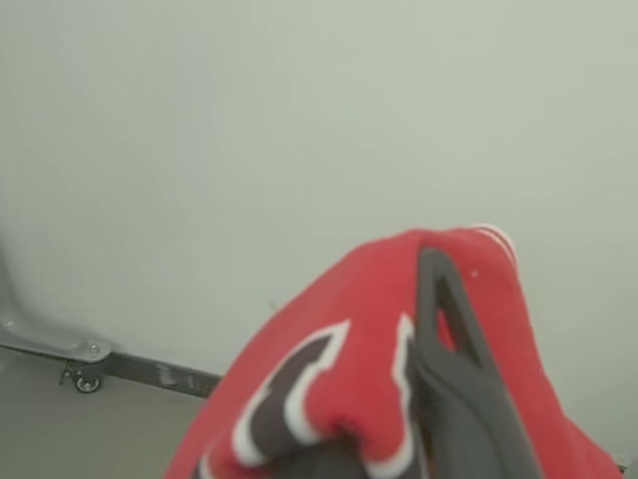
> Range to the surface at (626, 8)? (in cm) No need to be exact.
Looks like 59 cm.
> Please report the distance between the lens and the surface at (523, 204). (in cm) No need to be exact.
It's 71 cm away.
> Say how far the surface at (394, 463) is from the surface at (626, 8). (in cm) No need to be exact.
It comes to 64 cm.
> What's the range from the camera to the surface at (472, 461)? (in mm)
About 67 mm from the camera.
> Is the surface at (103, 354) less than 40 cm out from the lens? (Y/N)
N
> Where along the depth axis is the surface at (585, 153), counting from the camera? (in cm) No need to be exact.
Looks like 66 cm.
